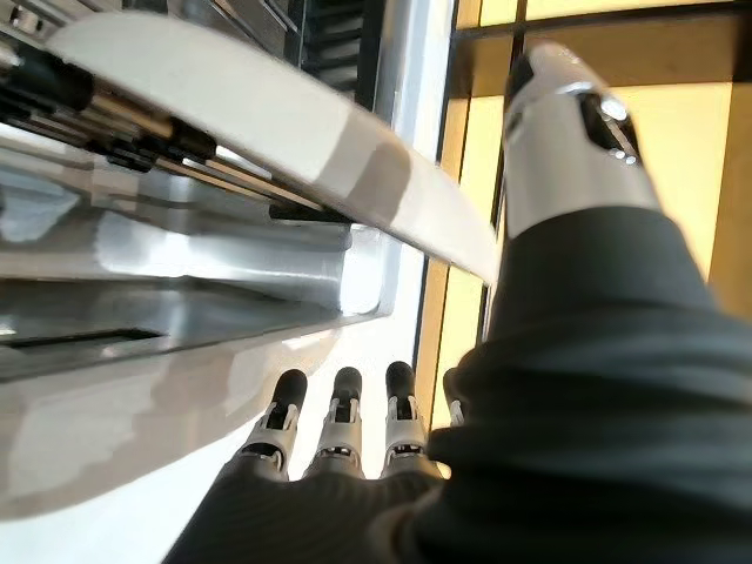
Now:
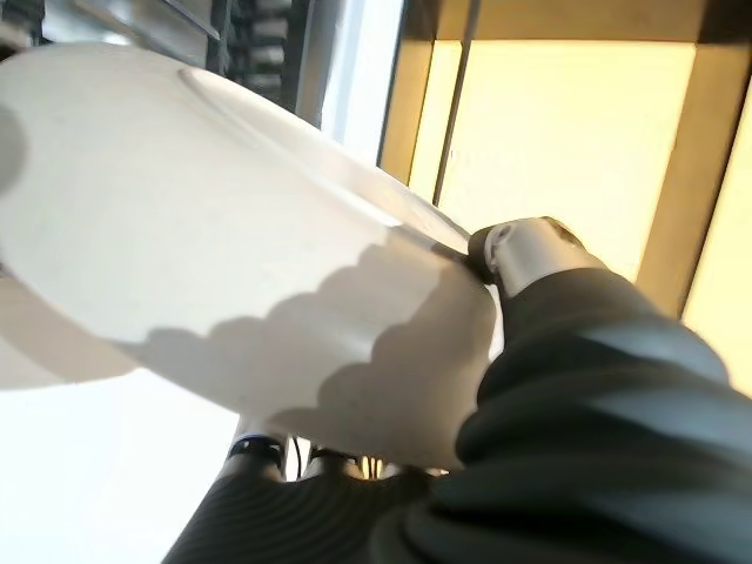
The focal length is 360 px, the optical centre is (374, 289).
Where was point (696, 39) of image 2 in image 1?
[730, 78]
